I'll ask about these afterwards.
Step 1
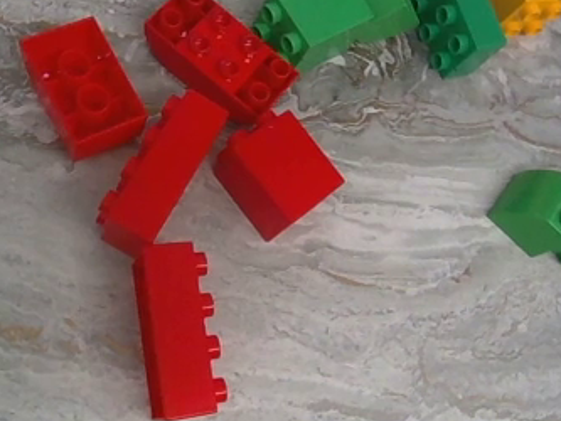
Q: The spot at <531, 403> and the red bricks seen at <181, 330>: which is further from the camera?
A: I think the spot at <531, 403>.
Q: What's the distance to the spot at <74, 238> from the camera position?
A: It's roughly 263 mm from the lens.
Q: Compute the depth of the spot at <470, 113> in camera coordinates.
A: Maybe 347 mm.
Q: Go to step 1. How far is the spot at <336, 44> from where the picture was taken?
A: Maybe 310 mm.
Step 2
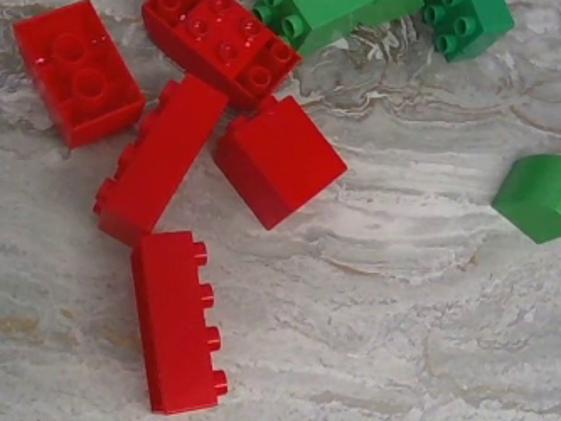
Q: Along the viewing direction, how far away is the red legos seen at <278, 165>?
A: It's 259 mm away.
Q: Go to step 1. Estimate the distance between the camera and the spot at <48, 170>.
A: The depth is 268 mm.
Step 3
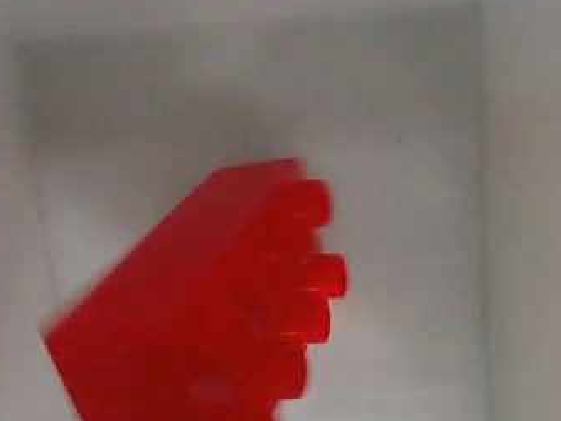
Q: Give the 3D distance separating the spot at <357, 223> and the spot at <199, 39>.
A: Somewhere around 52 mm.
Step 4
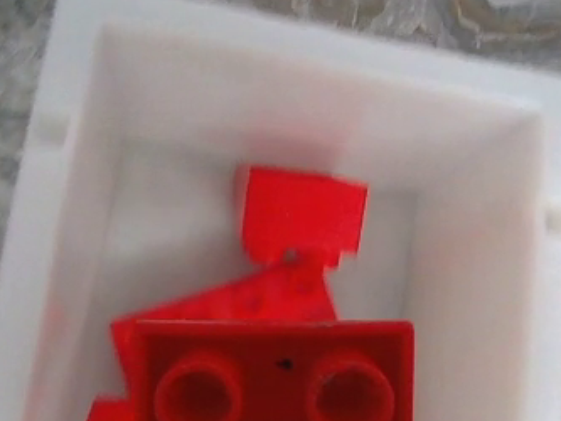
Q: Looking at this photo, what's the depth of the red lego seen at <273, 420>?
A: Looks like 70 mm.
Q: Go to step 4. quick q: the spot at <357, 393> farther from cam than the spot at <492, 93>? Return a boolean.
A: False
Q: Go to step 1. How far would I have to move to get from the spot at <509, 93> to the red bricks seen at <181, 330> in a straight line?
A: ~227 mm
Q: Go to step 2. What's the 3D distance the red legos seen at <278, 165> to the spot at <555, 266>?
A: approx 158 mm
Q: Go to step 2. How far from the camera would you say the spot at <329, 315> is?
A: 282 mm, roughly.
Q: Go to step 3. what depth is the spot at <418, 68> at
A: Around 144 mm.
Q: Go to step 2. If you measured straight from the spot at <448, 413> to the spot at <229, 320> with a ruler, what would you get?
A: Roughly 106 mm.
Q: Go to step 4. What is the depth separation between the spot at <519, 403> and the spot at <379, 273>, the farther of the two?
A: Roughly 78 mm.
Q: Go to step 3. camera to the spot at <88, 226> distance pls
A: I'd estimate 145 mm.
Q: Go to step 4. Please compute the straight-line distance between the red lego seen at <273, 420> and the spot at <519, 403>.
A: Around 90 mm.
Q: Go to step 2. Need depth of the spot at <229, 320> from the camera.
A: Looks like 267 mm.
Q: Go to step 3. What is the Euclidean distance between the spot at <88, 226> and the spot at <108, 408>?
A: Around 73 mm, point to point.
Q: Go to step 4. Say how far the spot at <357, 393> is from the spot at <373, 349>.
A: Looks like 5 mm.
